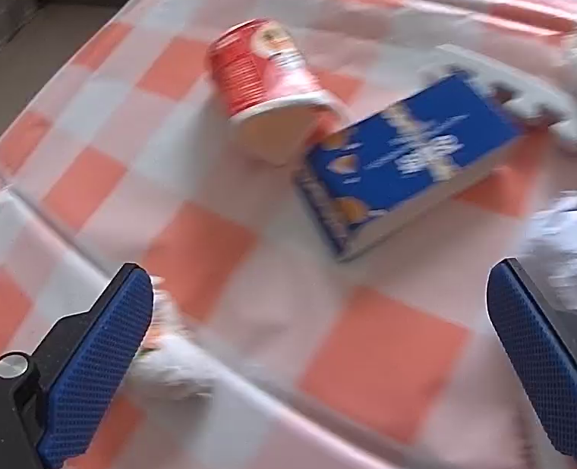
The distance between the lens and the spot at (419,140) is 21.3 cm.
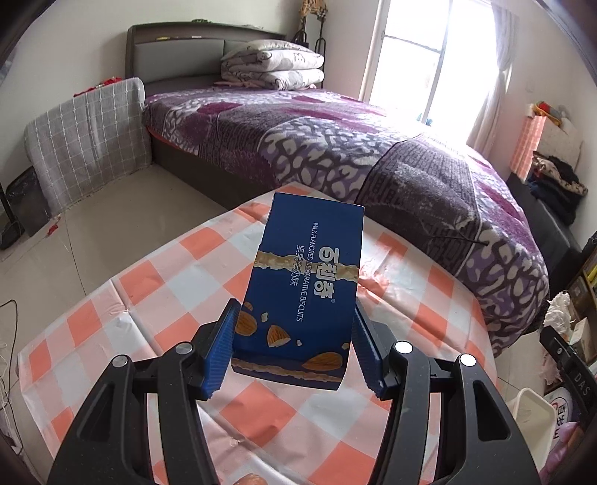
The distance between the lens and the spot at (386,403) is 19.7 cm.
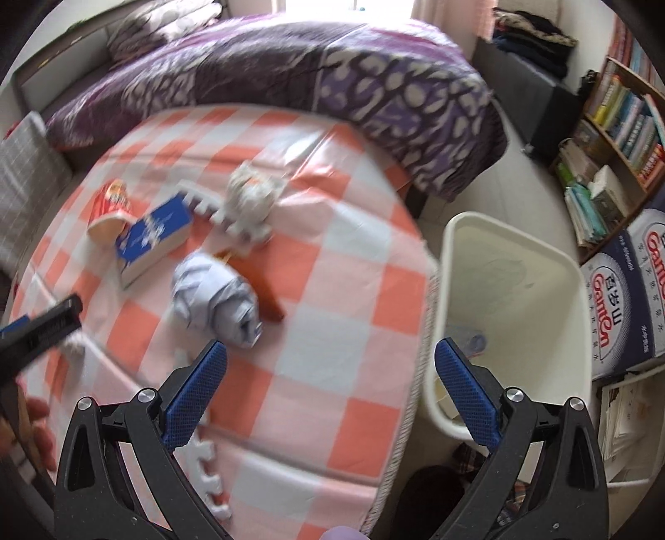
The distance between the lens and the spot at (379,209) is 26.6 cm.
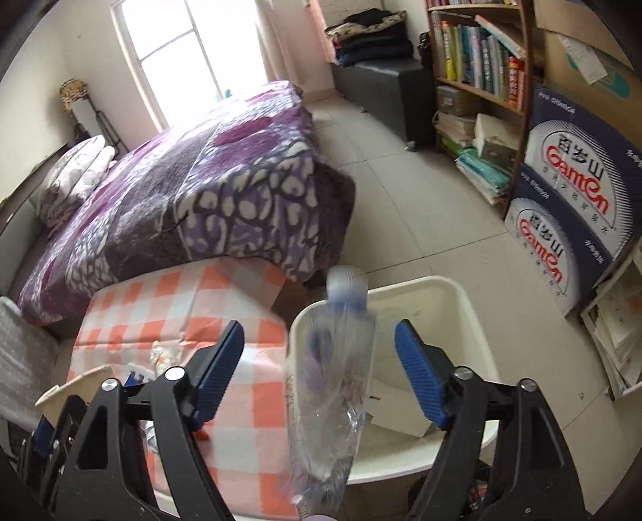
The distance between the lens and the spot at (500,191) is 57.6 cm.
